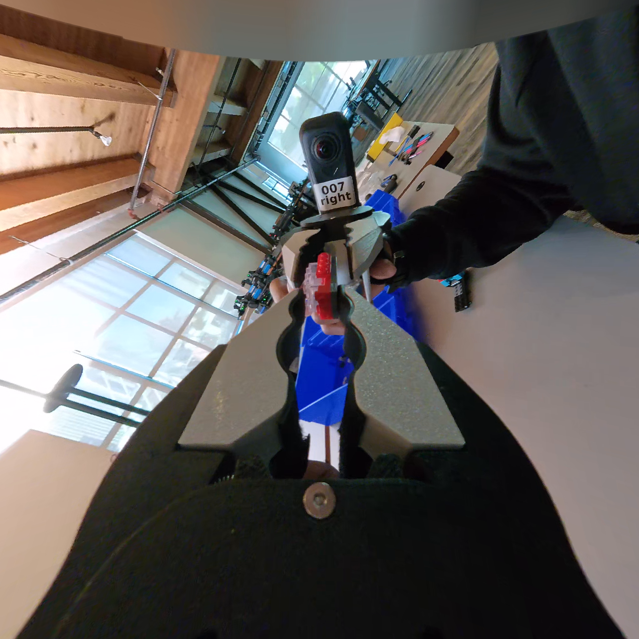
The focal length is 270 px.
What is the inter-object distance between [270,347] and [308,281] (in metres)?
0.06

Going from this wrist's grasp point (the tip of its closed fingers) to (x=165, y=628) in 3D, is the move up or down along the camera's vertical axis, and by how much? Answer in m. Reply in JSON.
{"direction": "down", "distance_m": 0.059}

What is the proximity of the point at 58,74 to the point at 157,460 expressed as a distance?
3711mm

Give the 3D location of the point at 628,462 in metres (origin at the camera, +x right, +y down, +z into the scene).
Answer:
(0.265, 0.123, 0.230)

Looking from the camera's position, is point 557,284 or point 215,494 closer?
point 215,494

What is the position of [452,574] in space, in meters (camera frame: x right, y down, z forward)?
(0.021, 0.040, 0.042)

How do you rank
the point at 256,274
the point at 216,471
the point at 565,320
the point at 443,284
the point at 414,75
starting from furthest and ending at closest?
the point at 414,75 > the point at 256,274 > the point at 443,284 > the point at 565,320 > the point at 216,471

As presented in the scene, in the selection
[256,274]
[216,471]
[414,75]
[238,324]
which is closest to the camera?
[216,471]

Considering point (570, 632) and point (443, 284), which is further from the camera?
point (443, 284)

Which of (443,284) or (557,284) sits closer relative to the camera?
(557,284)

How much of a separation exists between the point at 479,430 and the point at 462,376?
38.3cm

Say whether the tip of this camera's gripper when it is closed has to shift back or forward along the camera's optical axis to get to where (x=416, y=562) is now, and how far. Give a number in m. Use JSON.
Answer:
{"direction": "back", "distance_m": 0.110}

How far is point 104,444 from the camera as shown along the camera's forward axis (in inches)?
88.78

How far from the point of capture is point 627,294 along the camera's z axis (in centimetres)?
28.3

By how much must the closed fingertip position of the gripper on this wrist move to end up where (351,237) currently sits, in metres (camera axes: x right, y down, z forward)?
(0.022, -0.039, 0.030)

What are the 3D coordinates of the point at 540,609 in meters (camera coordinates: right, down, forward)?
(0.032, 0.042, 0.039)

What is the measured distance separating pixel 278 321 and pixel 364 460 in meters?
0.36

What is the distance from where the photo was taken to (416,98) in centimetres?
420.0

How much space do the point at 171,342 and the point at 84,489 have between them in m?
1.70

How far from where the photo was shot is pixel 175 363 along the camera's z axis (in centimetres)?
318.8

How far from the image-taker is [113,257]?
3673 millimetres

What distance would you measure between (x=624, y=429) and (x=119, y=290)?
425.0 cm

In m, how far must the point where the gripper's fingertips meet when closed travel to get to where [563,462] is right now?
0.31

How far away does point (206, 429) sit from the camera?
0.219 ft

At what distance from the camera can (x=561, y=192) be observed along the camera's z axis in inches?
13.57

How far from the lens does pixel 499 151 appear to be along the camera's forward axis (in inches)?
13.71

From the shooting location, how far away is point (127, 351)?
2.95 meters
